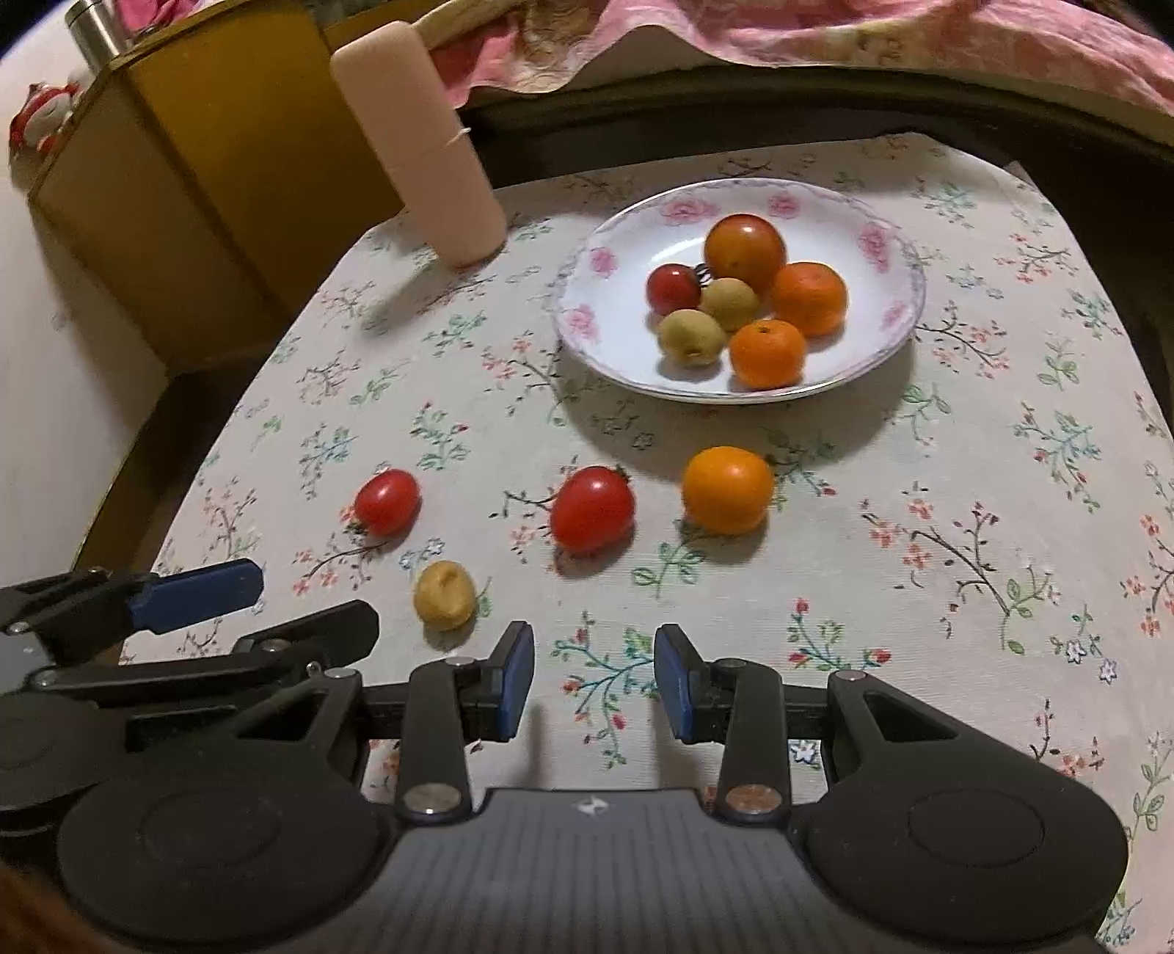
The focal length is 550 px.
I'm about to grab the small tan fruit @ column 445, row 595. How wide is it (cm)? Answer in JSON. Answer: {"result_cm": 2.6}
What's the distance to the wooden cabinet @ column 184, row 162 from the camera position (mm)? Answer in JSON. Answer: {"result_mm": 434}
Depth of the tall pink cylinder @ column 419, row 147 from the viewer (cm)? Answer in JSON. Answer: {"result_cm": 28.2}
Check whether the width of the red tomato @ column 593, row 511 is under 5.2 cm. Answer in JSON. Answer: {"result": true}
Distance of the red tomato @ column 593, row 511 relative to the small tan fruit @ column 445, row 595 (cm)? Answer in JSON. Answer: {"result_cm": 6.6}
